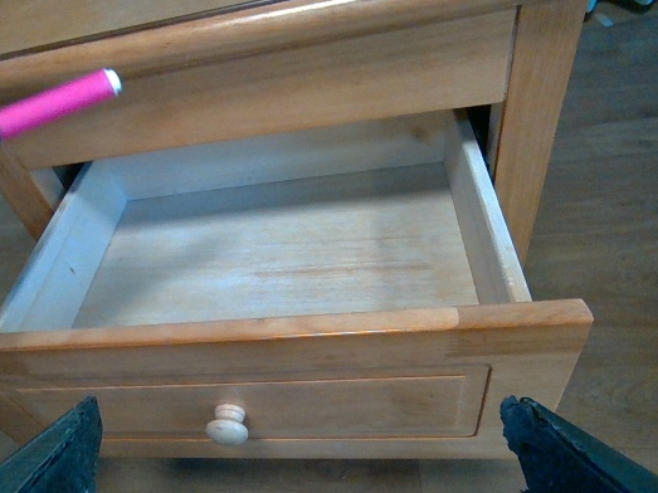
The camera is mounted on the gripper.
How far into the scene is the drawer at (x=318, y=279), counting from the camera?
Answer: 411 mm
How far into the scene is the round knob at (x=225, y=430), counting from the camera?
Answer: 290 mm
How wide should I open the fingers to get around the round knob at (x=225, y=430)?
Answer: 22 mm
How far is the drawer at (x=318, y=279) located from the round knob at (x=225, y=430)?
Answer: 167 mm
